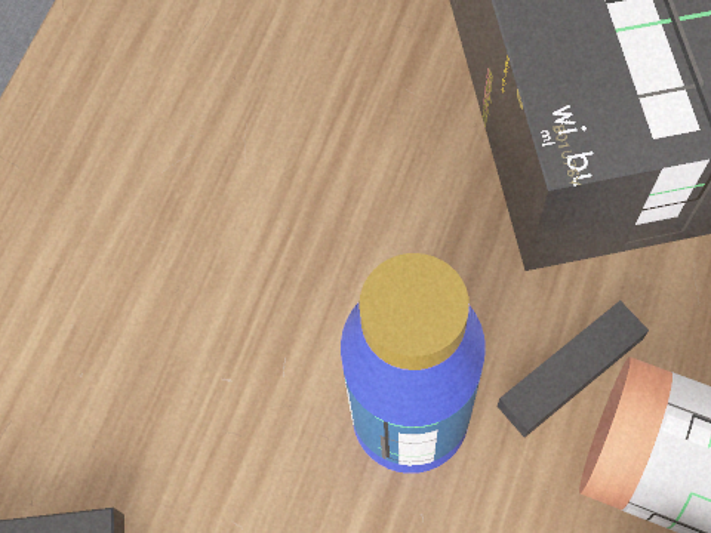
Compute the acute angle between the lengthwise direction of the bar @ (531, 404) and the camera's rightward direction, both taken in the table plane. Around 38°.
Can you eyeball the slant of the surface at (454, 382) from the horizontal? Around 69°.
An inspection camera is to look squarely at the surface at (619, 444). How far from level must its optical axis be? Around 63°.
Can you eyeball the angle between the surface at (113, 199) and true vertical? Around 90°.
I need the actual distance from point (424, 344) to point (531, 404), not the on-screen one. Around 0.12 m.
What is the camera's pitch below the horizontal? Around 68°.
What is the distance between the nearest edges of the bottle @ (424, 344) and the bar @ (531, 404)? Around 0.01 m.
